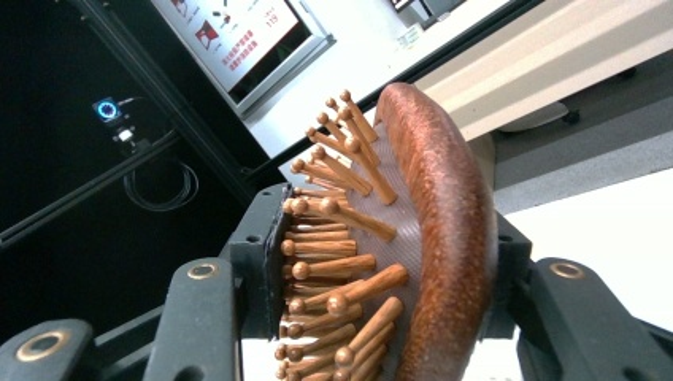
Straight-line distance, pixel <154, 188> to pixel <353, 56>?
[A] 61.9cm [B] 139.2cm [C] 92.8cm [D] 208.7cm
C
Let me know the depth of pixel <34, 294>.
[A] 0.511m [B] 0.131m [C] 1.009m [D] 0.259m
C
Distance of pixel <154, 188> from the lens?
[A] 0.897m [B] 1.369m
B
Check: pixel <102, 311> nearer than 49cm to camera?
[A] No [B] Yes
A
